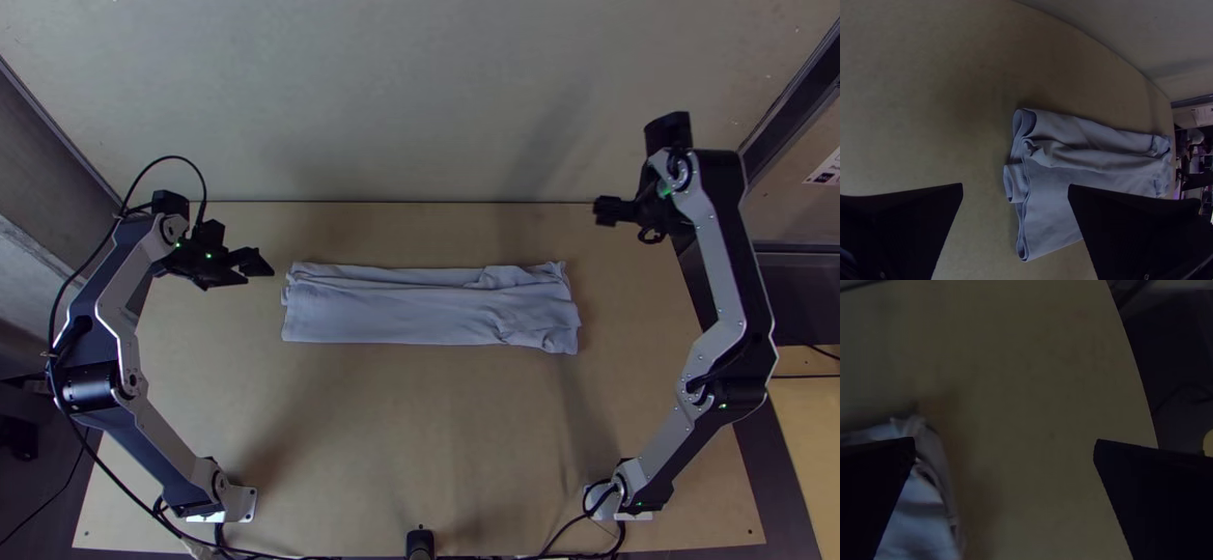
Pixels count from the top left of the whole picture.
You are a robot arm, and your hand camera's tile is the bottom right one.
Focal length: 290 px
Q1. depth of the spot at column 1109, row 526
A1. About 34.8 centimeters

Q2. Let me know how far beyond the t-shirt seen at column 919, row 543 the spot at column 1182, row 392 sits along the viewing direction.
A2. About 112.4 centimeters

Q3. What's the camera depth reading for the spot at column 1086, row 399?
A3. About 35.6 centimeters

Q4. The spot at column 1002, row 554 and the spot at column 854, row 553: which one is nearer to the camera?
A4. The spot at column 854, row 553

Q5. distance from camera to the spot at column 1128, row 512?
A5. About 8.9 centimeters

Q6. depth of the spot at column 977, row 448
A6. About 32.5 centimeters

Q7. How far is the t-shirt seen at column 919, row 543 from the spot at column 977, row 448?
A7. About 12.8 centimeters

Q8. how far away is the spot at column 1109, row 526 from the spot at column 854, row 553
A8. About 33.7 centimeters

